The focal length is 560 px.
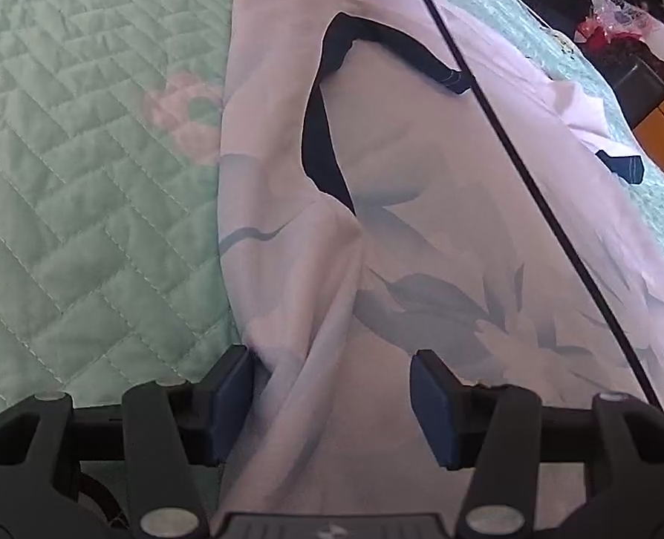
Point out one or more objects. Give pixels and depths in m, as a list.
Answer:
- white shirt (414, 185): 0.272 m

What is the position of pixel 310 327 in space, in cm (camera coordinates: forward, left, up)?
(17.2, 0.7, -1.8)

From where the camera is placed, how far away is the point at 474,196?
307 mm

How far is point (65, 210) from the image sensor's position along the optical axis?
150mm

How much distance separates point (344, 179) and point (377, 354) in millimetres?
88

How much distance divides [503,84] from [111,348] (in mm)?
473

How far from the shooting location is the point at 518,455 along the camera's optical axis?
0.250 feet

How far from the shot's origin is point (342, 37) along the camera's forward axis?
31.7 centimetres

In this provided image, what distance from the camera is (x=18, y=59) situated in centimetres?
17.1

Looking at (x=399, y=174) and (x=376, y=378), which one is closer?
(x=376, y=378)

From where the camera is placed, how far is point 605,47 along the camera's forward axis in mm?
1619

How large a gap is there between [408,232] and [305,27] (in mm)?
137

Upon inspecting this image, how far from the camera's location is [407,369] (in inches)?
7.35

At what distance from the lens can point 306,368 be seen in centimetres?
16.2

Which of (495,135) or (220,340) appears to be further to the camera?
(495,135)

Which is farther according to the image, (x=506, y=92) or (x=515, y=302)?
(x=506, y=92)

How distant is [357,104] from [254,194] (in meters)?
0.119

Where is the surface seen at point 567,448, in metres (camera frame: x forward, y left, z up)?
(0.090, -0.042, -0.033)
